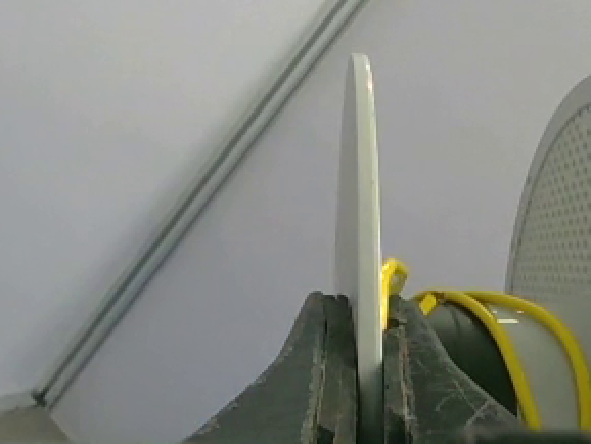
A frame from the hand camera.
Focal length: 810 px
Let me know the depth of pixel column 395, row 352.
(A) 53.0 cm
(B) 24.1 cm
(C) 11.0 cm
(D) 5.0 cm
(C)
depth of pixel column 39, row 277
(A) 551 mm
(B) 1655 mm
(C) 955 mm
(C)
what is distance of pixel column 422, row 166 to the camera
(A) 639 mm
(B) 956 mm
(B)
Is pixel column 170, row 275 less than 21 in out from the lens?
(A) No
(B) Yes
(A)
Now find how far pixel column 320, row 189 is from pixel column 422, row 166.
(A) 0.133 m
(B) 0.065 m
(A)
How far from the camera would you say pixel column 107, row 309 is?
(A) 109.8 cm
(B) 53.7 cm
(A)
